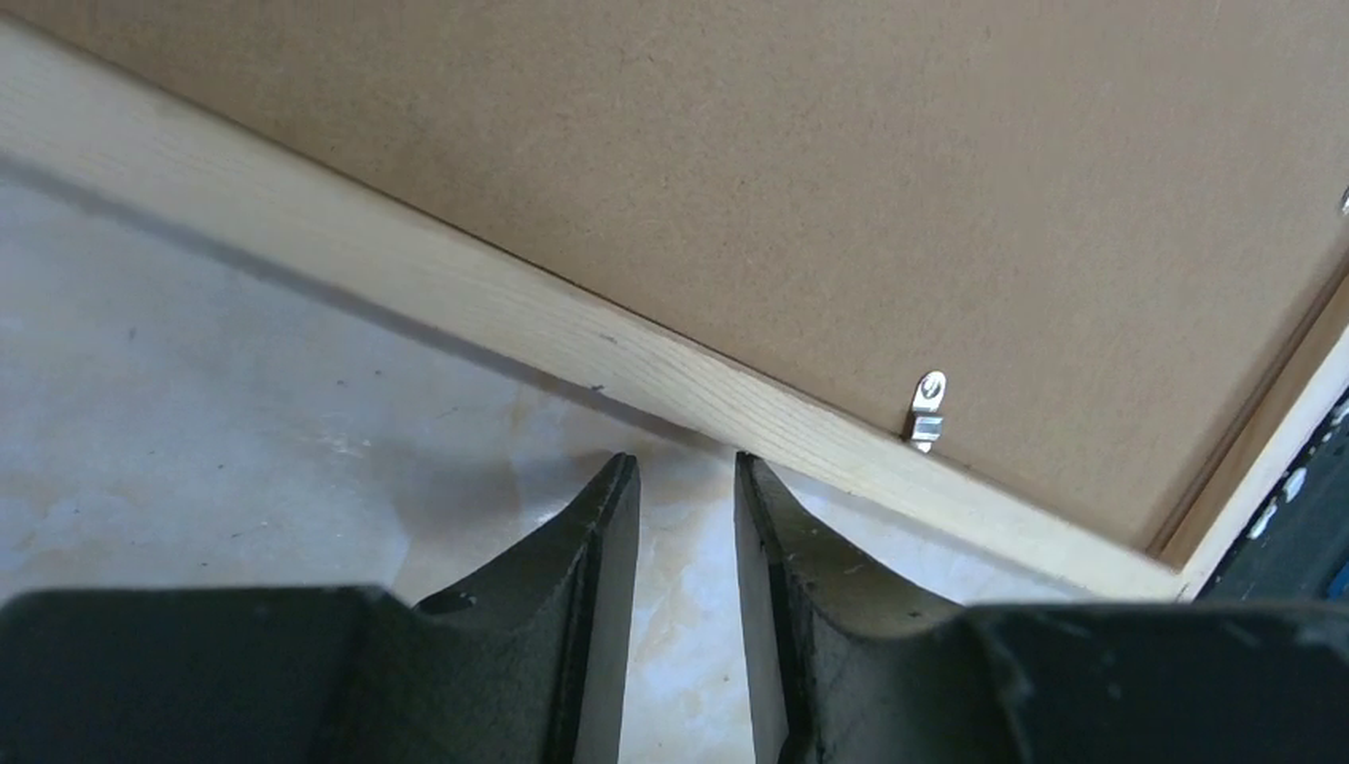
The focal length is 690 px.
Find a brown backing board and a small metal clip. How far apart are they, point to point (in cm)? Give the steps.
Brown backing board: pixel (995, 191), depth ~ 15.1 cm
Small metal clip: pixel (925, 420), depth ~ 16.8 cm
Difference in the image plane ~ 5.2 cm
Depth difference = 16.8 - 15.1 = 1.7 cm
Total distance = sqrt(difference in the image plane**2 + depth difference**2) = sqrt(5.2**2 + 1.7**2) = 5.5 cm
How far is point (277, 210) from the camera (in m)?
0.11
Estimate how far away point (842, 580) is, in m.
0.08
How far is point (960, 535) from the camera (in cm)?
18.0
